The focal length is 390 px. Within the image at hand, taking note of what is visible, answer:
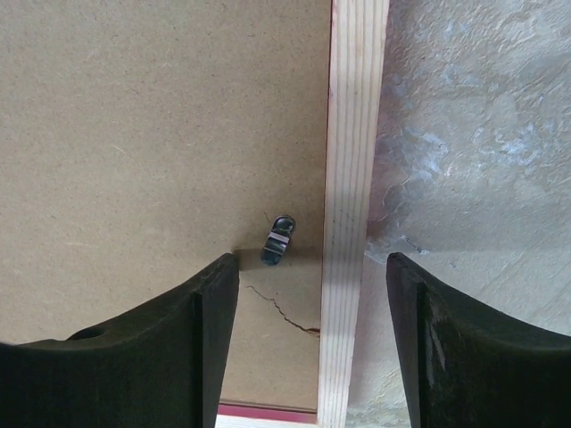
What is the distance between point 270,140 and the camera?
0.427 ft

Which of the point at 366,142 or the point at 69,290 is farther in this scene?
the point at 69,290

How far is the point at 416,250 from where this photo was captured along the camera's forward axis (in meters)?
0.152

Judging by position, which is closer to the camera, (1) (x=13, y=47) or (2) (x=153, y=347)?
(2) (x=153, y=347)

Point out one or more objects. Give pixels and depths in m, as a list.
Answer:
- small metal turn clip [277,239]: 0.147 m

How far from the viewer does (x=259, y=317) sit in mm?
173

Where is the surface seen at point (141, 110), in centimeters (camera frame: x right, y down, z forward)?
(-4.7, -3.4, 13.1)

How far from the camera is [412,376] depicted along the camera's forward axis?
0.105 metres

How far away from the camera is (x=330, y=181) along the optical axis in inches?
4.93

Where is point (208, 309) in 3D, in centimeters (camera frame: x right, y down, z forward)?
(-2.0, 2.5, 10.4)

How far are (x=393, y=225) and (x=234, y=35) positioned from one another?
0.086 metres

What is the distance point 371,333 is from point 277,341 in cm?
4.5

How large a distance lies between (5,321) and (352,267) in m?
0.176

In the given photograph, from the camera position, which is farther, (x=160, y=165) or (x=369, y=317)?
(x=369, y=317)

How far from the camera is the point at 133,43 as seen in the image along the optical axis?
0.395 ft

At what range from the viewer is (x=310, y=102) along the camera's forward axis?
0.401ft

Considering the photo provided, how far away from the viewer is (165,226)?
15.4 centimetres

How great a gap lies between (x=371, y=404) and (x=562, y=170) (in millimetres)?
154
